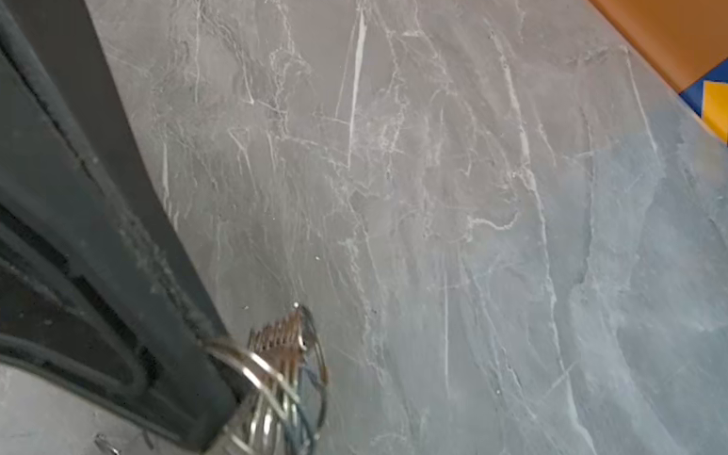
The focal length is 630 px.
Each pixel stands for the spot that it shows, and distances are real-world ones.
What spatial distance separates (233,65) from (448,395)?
8.48 inches

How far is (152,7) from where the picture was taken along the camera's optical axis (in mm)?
376

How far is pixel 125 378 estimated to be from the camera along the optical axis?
9.7 cm

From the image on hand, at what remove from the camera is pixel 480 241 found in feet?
1.376

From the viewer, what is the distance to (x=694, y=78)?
62.3 cm

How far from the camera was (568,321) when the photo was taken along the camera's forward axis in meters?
0.423

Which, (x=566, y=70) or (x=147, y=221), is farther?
(x=566, y=70)

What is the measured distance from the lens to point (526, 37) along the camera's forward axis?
0.541 meters

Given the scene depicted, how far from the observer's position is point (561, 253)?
448 millimetres

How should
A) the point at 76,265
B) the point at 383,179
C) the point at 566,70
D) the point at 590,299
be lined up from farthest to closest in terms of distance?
the point at 566,70 > the point at 590,299 > the point at 383,179 > the point at 76,265

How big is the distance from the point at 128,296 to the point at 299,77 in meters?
0.338

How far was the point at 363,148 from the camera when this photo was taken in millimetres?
407

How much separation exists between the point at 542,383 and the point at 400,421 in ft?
0.311

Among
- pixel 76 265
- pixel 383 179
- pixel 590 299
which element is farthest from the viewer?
pixel 590 299

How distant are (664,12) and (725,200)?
6.50 inches

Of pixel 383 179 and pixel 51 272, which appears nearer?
pixel 51 272

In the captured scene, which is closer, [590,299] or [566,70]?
[590,299]

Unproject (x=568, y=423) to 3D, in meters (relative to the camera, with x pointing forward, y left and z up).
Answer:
(0.390, -0.102, -0.095)

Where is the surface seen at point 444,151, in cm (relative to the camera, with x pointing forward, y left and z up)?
(43.9, -4.7, 4.9)

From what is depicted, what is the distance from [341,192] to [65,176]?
303mm

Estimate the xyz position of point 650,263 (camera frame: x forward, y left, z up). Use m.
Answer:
(0.481, -0.178, -0.018)

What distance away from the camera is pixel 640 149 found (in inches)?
21.15

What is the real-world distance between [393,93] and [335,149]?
70 mm
